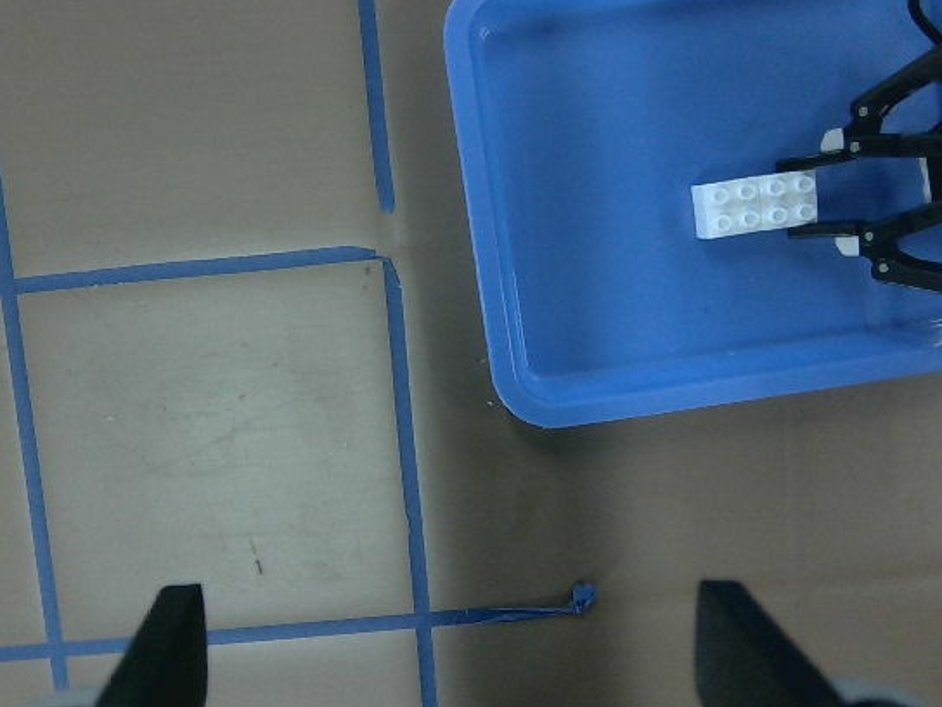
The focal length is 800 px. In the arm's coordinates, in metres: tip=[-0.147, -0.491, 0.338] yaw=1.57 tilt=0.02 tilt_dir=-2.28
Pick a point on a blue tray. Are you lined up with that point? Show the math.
Blue tray: pixel (620, 78)
Spot straight below the gripper: (423, 344)
Offset right in the image ≈ 0.120 m
Offset up in the image ≈ 0.163 m
Image right, in the arm's axes = (cos(yaw), sin(yaw)) = (cos(1.57), sin(1.57)) = (0.001, 1.000)
Image up, in the arm's axes = (-sin(yaw), cos(yaw)) = (-1.000, 0.001)
Move = offset right · image right + offset up · image up = 0.120 · (0.001, 1.000) + 0.163 · (-1.000, 0.001) = (-0.163, 0.120) m
New position = tip + move = (-0.147, -0.491) + (-0.163, 0.120) = (-0.310, -0.371) m
Distance to move = √((-0.163)² + 0.120²) = 0.202 m
Lined up (within 0.02 m)? 0.202 ≥ 0.02, so no
